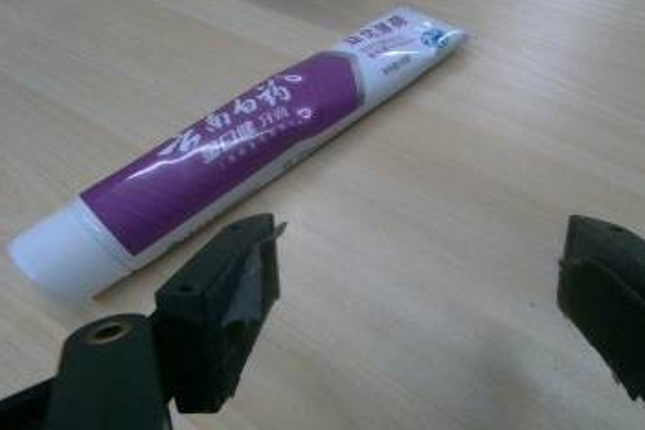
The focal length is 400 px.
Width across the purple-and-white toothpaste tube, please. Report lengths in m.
0.031 metres.

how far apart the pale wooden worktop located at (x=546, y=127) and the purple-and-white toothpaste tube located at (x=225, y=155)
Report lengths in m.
0.134 metres.

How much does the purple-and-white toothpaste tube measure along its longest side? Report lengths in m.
0.185 metres.

